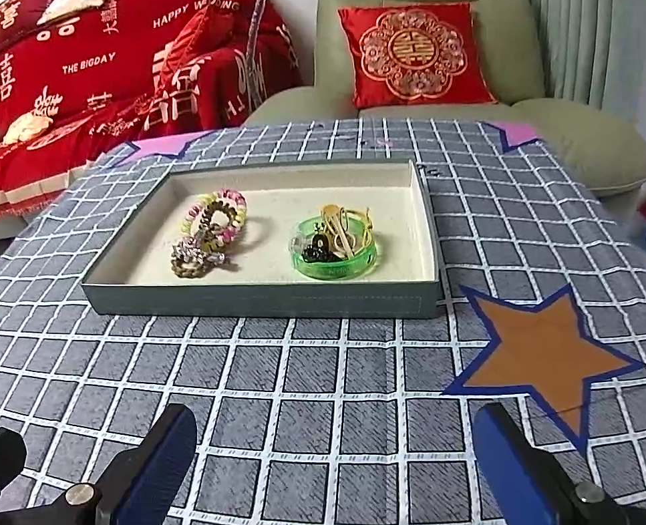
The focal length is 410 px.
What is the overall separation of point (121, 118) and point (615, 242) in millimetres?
1364

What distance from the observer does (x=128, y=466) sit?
0.077m

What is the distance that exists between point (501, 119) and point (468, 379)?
89.8 centimetres

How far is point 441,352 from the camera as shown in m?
0.265

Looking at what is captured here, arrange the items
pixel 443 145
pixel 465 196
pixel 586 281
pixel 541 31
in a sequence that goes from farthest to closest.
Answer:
pixel 541 31, pixel 443 145, pixel 465 196, pixel 586 281

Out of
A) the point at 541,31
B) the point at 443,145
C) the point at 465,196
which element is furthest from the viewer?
the point at 541,31

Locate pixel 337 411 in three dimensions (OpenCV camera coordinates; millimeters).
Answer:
(8, 90, 237)

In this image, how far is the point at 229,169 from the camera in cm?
46.0

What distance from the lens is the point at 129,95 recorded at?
4.945ft

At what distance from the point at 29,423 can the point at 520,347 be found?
368 mm

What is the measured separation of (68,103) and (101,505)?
2.018 m

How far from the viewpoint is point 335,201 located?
433 millimetres

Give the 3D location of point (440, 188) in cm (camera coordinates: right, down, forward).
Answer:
(13.2, -8.6, 44.7)

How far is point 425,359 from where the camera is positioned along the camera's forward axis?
26.1cm

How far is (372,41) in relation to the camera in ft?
3.525

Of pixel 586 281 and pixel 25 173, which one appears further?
pixel 25 173

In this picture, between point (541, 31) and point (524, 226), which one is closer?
point (524, 226)

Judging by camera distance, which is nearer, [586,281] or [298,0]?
[586,281]

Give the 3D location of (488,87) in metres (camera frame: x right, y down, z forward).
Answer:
(0.501, -0.550, 1.112)

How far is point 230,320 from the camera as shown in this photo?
30.7 cm

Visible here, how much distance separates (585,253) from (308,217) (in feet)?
0.919

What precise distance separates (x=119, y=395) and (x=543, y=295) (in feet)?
1.101

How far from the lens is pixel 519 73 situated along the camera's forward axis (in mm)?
1127
